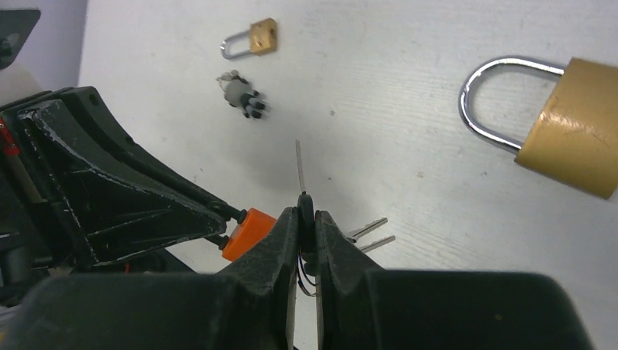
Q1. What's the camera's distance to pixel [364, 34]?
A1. It's about 274 millimetres away.

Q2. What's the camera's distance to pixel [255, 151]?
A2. It's about 344 millimetres away.

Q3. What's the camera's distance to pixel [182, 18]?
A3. It's about 413 millimetres away.

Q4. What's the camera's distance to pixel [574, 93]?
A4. It's about 182 millimetres away.

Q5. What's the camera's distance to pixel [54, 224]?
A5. It's about 187 millimetres away.

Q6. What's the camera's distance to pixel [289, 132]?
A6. It's about 318 millimetres away.

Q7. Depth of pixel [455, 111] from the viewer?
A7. 234 millimetres from the camera.

